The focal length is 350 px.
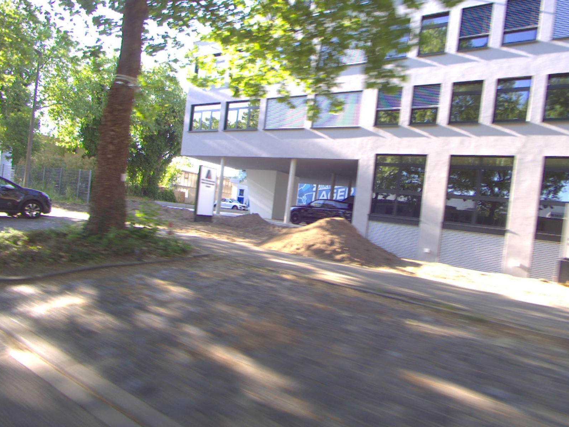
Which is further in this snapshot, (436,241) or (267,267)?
(436,241)

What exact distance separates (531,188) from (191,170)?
2261 inches

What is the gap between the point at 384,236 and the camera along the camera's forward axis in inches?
688

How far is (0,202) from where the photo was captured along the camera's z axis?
472 inches

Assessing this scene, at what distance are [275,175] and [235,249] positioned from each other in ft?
62.2

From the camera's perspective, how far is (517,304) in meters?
6.23

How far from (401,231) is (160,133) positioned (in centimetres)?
4581

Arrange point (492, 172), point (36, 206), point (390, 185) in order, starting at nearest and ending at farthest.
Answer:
point (36, 206) → point (492, 172) → point (390, 185)

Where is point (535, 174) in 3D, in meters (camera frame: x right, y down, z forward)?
(10.36, -1.57, 14.04)

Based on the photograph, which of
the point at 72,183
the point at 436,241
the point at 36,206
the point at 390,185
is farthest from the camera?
the point at 72,183

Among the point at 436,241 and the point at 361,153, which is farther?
the point at 361,153

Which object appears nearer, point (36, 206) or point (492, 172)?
point (36, 206)

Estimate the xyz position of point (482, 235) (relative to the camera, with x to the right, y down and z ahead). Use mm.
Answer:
(8690, 905, 15013)

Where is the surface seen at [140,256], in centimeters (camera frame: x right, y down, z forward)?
(-284, 82, 707)

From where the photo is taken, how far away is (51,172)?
2726 cm

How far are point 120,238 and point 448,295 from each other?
258 inches

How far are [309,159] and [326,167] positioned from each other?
2.81 m

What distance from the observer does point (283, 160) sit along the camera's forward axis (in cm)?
2193

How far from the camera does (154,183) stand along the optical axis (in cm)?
5667

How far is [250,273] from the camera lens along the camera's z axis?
22.9 ft

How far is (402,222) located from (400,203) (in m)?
0.98

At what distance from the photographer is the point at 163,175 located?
60.6 m

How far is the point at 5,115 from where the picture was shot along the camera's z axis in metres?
38.4
